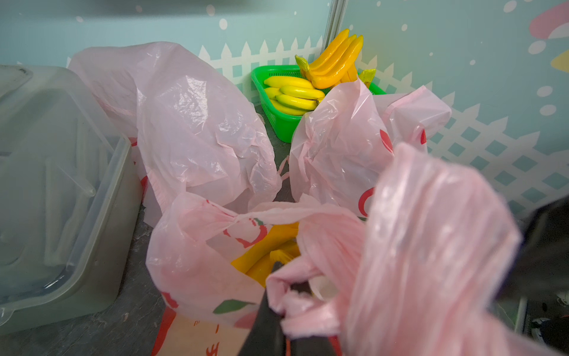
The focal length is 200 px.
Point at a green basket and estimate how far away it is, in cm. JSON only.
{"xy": [283, 122], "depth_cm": 47.3}
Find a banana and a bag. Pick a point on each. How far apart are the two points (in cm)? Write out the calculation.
Banana: at (277, 80), depth ≈ 58.9 cm
Bag: at (169, 100), depth ≈ 23.3 cm
Gap in the image plane ≈ 20.7 cm
Depth gap = 58.9 - 23.3 = 35.6 cm
Total distance = √(gap in the image plane² + depth gap²) = √(20.7² + 35.6²) = 41.2 cm
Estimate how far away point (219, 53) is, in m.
0.522
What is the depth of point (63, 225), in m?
0.190
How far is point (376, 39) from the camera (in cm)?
62.5
